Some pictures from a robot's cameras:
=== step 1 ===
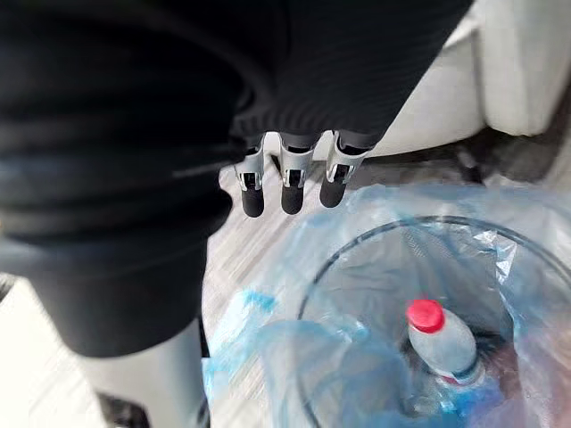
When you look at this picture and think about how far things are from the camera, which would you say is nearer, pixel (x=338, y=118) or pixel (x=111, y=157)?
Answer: pixel (x=111, y=157)
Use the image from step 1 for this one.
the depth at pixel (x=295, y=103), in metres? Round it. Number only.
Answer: 0.07
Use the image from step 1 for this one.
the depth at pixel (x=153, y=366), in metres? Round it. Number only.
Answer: 0.06
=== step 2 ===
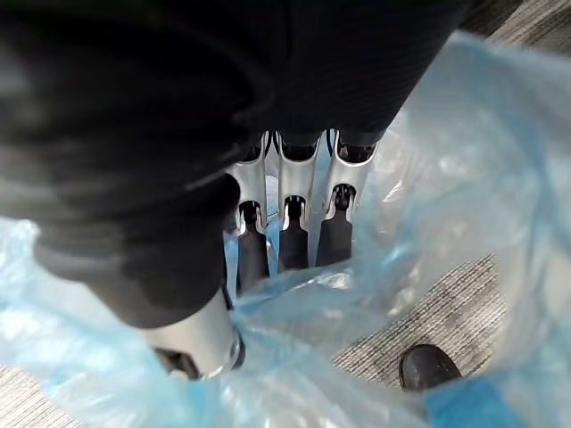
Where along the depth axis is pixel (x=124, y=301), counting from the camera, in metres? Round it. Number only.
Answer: 0.06
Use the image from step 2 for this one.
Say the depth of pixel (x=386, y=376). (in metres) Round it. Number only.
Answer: 0.43
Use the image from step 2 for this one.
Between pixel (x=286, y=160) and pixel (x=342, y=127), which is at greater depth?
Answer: pixel (x=286, y=160)
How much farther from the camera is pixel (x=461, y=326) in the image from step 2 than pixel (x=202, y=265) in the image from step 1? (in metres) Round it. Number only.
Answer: 0.38
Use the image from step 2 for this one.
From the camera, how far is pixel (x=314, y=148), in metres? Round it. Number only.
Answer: 0.11
